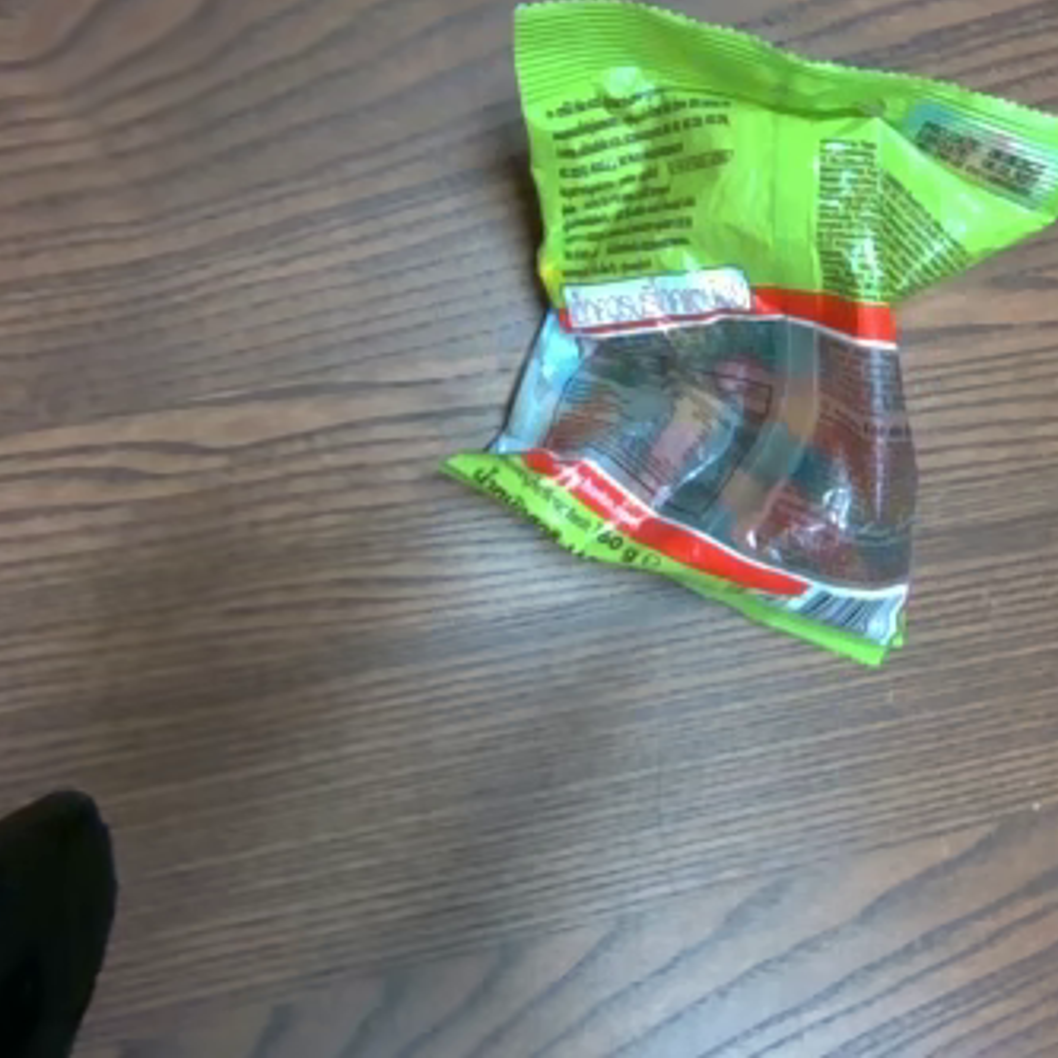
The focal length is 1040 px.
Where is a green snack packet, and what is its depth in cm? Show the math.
Pixel: (773, 185)
Edges: (622, 562), (814, 61)
Size in the image = √((814 − 622)² + (562 − 61)²) = 537 px
True size ≈ 12.9 cm
Distance = focal length × true size / size in the image = 1040 × 12.9 / 537 = 25.0 cm
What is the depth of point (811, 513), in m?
0.265
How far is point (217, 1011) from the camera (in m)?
0.272
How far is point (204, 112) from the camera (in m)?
0.278
